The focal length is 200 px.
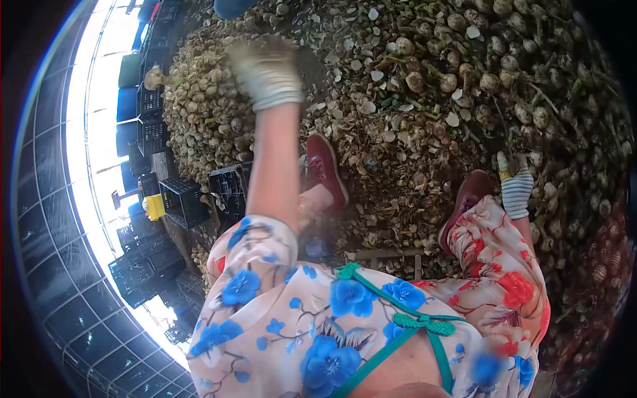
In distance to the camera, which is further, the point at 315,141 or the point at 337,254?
the point at 337,254

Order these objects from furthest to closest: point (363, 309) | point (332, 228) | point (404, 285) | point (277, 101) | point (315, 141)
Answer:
point (332, 228)
point (315, 141)
point (277, 101)
point (404, 285)
point (363, 309)

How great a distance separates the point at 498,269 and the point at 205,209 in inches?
71.09

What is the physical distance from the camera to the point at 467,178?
0.450m

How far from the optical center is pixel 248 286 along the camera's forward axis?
172 mm

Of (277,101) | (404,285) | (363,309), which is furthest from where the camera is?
(277,101)

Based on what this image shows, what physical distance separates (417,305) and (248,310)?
6.94 inches

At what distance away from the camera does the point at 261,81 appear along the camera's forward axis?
0.764 feet

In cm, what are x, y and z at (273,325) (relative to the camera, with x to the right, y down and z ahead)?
(-5.1, 10.8, 14.8)

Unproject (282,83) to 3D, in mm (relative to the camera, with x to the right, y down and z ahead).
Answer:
(-73, -170, 254)

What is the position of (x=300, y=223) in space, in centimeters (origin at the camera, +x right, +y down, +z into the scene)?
(-7.5, 5.4, 47.6)

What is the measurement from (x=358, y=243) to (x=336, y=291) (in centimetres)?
52.1

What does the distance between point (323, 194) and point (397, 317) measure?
0.407 metres

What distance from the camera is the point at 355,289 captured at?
0.214 metres

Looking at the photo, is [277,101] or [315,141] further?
[315,141]

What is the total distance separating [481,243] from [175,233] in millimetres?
2904

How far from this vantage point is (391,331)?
0.164m

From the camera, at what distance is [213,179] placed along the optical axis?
739 mm

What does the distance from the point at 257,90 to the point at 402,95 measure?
0.419 metres

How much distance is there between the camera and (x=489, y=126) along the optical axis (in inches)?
15.97

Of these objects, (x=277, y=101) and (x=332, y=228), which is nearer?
(x=277, y=101)

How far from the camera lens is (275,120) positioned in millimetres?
278

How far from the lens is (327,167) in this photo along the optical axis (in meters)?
0.581
